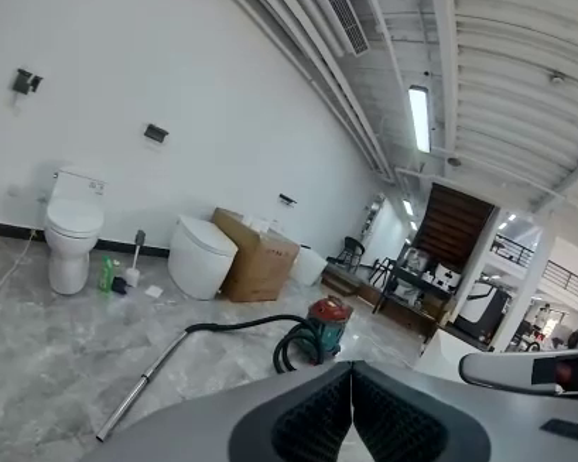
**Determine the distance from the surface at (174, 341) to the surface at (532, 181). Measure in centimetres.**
405.0 centimetres

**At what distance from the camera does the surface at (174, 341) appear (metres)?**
1.114 metres

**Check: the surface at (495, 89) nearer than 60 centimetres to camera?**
nope

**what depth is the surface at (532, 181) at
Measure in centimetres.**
167.4 centimetres

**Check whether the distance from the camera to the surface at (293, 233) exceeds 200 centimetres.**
yep

